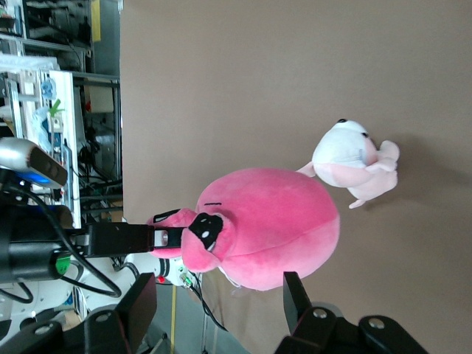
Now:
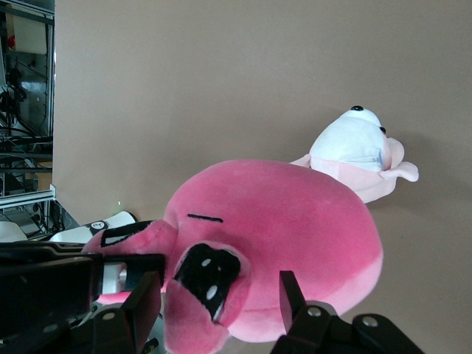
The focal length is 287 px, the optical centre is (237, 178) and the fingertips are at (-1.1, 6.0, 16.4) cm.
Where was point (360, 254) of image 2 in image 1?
[309, 219]
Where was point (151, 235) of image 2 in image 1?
[181, 216]
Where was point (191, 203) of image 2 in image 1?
[206, 197]
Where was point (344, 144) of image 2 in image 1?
[332, 149]
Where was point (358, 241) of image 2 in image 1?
[308, 211]
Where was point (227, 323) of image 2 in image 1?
[218, 256]
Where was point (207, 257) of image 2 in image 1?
[204, 218]
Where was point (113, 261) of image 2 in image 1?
[159, 229]
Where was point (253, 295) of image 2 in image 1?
[238, 245]
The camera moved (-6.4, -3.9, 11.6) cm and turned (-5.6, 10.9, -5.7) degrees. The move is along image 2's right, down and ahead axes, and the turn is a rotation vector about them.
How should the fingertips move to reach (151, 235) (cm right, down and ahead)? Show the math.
Match in image 1: (181, 216)
Lens distortion: small
With the camera's turn undone = (181, 216) rotated by (5.6, -10.9, 5.7) degrees = (120, 180)
Shift in y = 180 - 235 = -55 px
Pixels from centre = 180 - 178 = 2 px
Depth = (focal length * move down - pixels from centre * move ahead) / shift = (287 * (-3.9) - 2 * 11.6) / (-55) = (-1119.3 - 23.2) / (-55) = -1142.5 / (-55) = 20.8 cm
Right of the camera = (x - centre x) * depth / focal length = (151 - 237) * 20.8 / 287 = -6.2 cm
Down from the camera = (y - centre y) * depth / focal length = (235 - 178) * 20.8 / 287 = 4.1 cm
Offset = (right, down, depth) - fingertips = (-6.2, 4.1, 20.8) - (-1.1, 6.0, 16.4) = (-5.1, -1.9, 4.4) cm
If I closed now, would that point be between the fingertips? no
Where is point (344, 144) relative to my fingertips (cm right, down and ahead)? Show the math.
Match in image 1: (332, 149)
Lens distortion: small
With the camera's turn undone = (332, 149) rotated by (5.6, -10.9, 5.7) degrees = (279, 129)
Shift in x = 279 - 344 = -65 px
Pixels from centre = 279 - 237 = 42 px
Depth = (focal length * move right - pixels from centre * move ahead) / shift = (287 * (-6.4) - 42 * 11.6) / (-65) = (-1836.8 - 487.2) / (-65) = -2324 / (-65) = 35.8 cm
Right of the camera ≈ 13.5 cm
Down from the camera ≈ -4.3 cm
Offset = (right, down, depth) - fingertips = (13.5, -4.3, 35.8) - (-1.1, 6.0, 16.4) = (14.6, -10.3, 19.4) cm
If I closed now, would that point be between the fingertips? no
